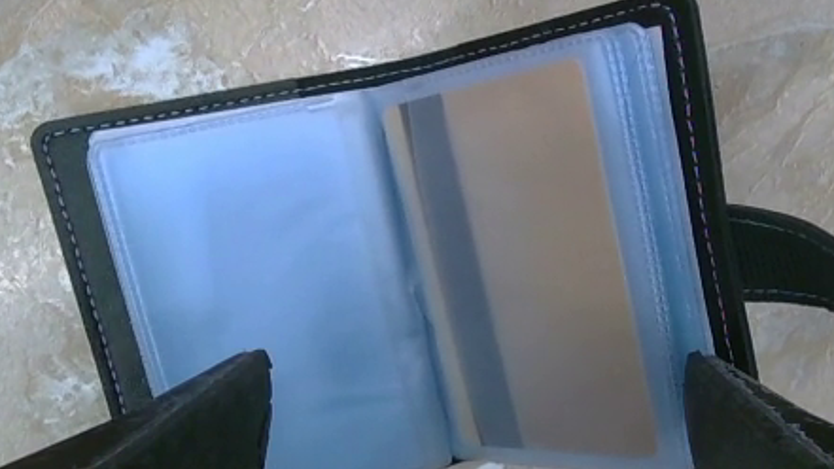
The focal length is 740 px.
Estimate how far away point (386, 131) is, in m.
0.172
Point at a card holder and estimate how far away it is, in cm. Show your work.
Pixel: (462, 243)
Opposite edges: (362, 71), (447, 463)
Size in pixels = √((447 − 362)² + (463 − 71)²) = 401 px
True size ≈ 9.9 cm
Depth = focal length × true size ÷ size in pixels = 740 × 9.9 ÷ 401 = 18.3 cm
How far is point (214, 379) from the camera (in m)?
0.126
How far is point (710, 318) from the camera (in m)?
0.140
